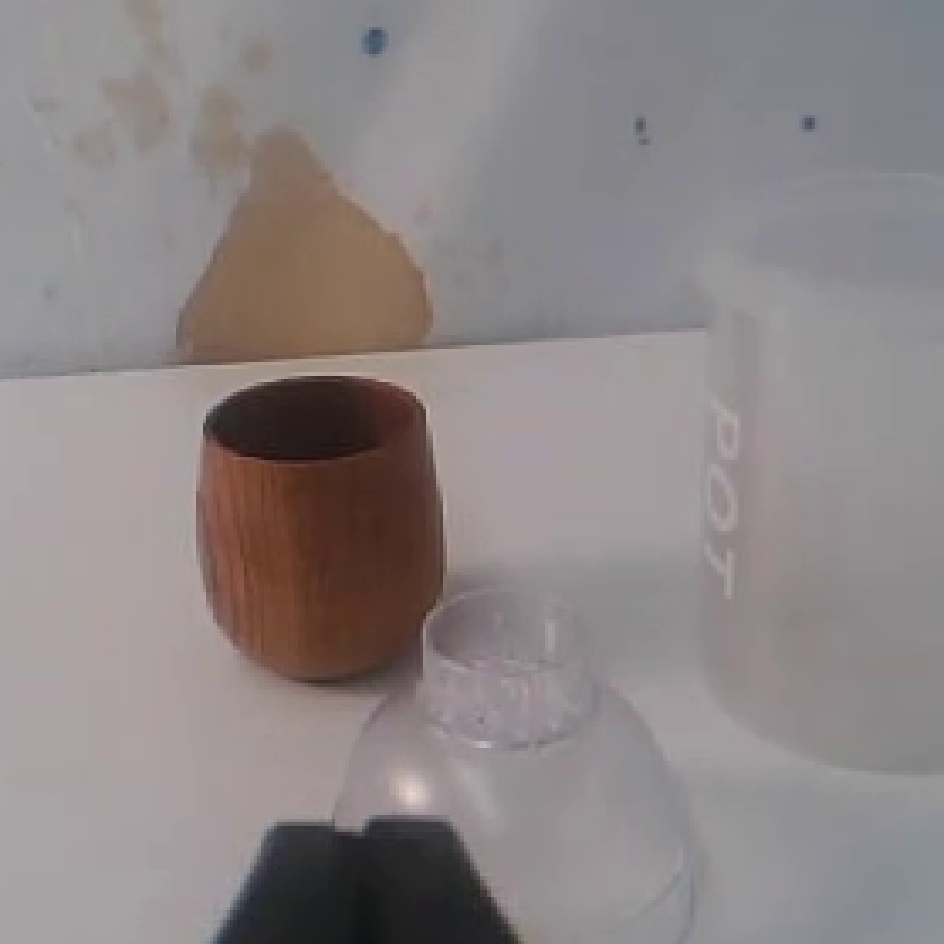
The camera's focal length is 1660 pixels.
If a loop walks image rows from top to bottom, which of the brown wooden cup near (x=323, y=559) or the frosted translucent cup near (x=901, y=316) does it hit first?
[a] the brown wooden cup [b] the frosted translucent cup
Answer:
b
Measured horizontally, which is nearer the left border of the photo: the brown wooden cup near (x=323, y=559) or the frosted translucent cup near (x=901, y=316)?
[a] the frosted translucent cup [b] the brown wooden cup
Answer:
b
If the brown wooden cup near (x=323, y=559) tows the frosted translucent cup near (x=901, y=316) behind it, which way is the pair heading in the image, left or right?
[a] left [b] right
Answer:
a
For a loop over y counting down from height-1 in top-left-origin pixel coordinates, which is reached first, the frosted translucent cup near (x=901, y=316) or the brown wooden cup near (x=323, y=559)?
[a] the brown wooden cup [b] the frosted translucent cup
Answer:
a
